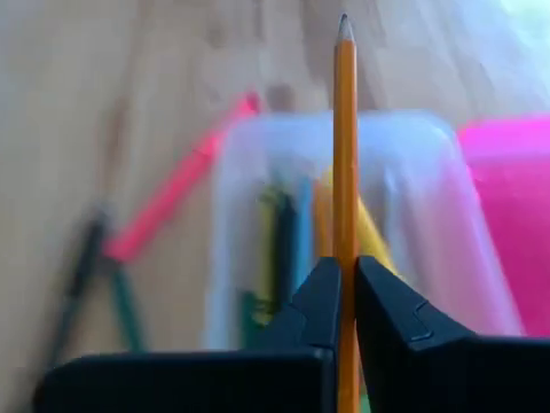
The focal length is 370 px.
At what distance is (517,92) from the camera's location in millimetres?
272

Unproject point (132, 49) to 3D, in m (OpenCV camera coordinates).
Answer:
(-0.103, -0.114, 0.281)

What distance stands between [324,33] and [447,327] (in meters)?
0.28

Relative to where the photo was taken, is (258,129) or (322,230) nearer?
(322,230)

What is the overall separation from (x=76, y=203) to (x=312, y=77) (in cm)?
17.5

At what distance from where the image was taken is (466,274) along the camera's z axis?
0.20m

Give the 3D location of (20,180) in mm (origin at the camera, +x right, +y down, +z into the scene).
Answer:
(-145, -15, 226)

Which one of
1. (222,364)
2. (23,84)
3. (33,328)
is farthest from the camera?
(23,84)

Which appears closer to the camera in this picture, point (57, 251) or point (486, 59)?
point (57, 251)

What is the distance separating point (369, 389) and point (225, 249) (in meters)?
0.14

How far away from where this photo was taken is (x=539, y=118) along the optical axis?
25.7 centimetres

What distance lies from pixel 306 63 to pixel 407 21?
0.350 ft

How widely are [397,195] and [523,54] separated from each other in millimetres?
194

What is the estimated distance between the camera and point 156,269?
0.20 m

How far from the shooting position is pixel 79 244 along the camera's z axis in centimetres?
20.7

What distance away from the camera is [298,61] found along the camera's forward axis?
0.922 ft

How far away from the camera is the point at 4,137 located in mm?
241

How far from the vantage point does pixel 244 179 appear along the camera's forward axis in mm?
228

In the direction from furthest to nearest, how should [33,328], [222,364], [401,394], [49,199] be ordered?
[49,199] → [33,328] → [401,394] → [222,364]

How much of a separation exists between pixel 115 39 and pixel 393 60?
0.21 metres

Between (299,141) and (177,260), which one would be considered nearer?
(177,260)

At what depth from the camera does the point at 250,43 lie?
28.9 centimetres

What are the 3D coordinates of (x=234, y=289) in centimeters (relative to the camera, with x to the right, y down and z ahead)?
(-2.0, 4.3, 19.6)
